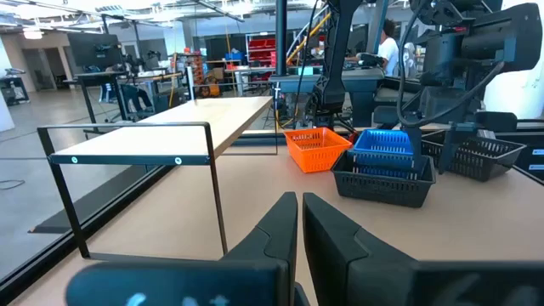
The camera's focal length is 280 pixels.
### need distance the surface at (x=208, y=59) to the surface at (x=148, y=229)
335.8 cm.

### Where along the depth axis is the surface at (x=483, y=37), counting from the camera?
33.4 cm.

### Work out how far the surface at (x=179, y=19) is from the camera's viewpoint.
339.8 cm.

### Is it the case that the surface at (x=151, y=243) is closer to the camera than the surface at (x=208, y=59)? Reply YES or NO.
YES.

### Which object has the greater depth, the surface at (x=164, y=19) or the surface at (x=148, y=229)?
The surface at (x=164, y=19).

